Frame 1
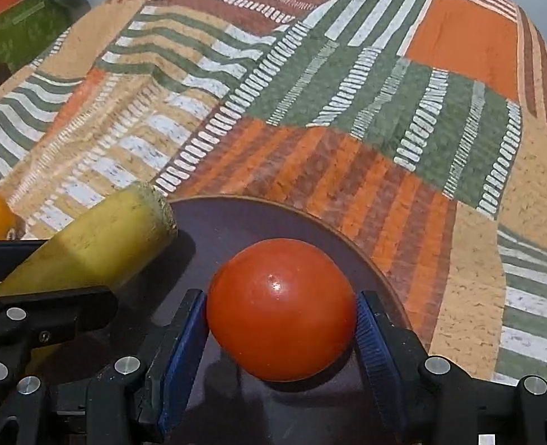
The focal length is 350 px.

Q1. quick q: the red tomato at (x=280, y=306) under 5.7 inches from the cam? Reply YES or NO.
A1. YES

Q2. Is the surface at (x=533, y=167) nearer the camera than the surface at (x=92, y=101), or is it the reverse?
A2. the surface at (x=533, y=167)

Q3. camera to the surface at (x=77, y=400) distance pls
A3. 2.5 inches

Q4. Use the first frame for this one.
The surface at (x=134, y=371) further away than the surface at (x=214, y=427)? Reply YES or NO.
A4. NO

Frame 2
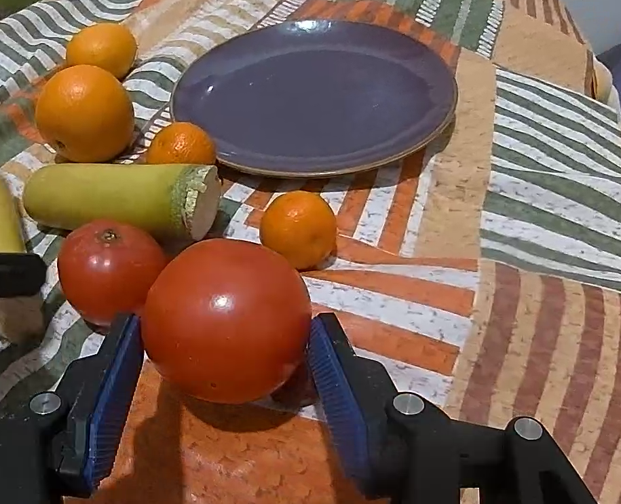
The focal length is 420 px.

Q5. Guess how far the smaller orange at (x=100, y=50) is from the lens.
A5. 11.2 inches

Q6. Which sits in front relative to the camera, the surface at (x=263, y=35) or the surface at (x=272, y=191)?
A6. the surface at (x=272, y=191)

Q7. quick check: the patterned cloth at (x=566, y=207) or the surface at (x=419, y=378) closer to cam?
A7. the surface at (x=419, y=378)

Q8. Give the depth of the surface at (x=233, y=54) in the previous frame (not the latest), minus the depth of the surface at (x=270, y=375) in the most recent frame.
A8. 7.7 inches

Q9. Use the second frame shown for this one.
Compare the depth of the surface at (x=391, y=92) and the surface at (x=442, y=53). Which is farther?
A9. the surface at (x=442, y=53)

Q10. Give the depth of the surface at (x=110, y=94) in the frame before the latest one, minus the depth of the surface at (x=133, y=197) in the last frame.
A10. 4.3 inches

